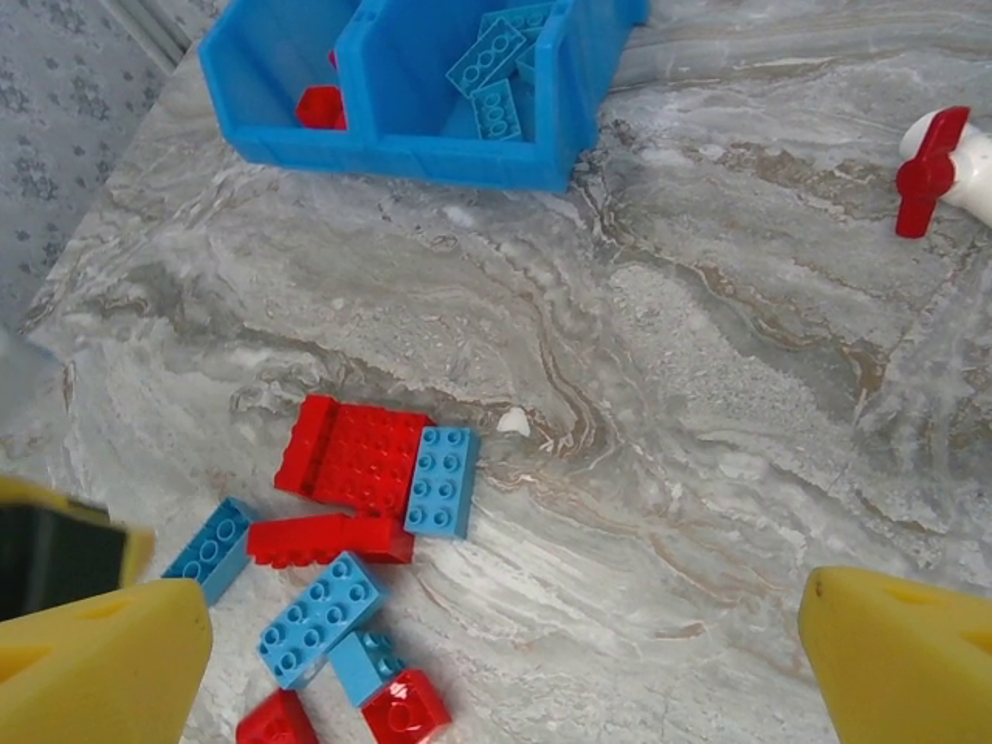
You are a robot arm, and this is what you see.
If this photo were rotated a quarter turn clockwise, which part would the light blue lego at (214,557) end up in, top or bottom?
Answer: Top.
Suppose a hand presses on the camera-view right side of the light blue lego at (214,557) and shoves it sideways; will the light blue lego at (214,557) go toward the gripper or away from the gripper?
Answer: Away from the gripper.
